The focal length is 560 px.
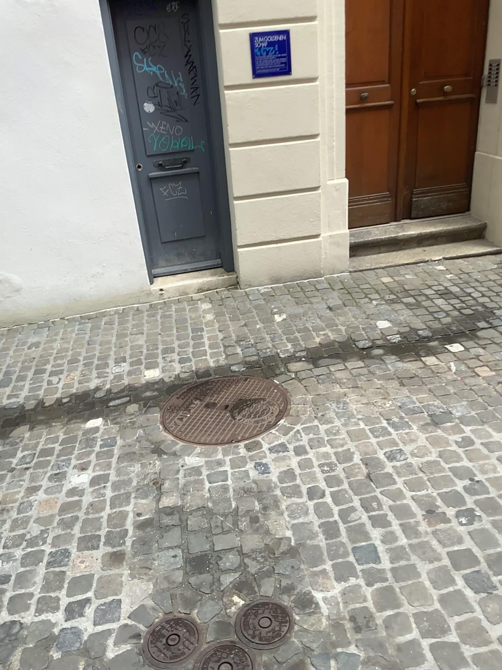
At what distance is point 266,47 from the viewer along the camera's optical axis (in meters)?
3.77

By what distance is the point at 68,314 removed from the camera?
4.28 meters

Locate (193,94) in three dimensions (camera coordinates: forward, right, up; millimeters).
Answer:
(4078, -413, 1707)

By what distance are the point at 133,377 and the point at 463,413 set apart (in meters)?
1.90

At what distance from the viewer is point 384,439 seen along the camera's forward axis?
8.47 feet

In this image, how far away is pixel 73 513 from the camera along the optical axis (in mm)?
2338

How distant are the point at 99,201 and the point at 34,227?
0.50 m

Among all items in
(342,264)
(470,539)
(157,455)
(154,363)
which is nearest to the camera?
(470,539)

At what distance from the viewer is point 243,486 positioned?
2.40 metres

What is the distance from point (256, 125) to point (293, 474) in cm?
259

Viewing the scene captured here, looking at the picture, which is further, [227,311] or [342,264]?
[342,264]

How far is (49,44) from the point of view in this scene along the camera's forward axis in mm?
3543

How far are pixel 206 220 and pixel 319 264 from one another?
38.6 inches

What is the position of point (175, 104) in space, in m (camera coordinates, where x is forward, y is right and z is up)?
(4.09, -0.55, 1.63)

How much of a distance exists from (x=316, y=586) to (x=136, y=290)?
2988 millimetres

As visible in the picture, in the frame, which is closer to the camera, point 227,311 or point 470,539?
point 470,539

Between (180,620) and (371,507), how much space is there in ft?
2.73

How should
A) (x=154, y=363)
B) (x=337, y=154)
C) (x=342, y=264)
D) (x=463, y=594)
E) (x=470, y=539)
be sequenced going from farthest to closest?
(x=342, y=264)
(x=337, y=154)
(x=154, y=363)
(x=470, y=539)
(x=463, y=594)

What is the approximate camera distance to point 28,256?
4.08m

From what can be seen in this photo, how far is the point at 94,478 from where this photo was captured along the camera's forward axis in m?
2.55

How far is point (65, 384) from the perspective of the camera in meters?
3.43

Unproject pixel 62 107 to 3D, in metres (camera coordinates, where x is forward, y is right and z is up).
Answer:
(3.71, -1.25, 1.47)

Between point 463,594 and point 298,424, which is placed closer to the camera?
point 463,594
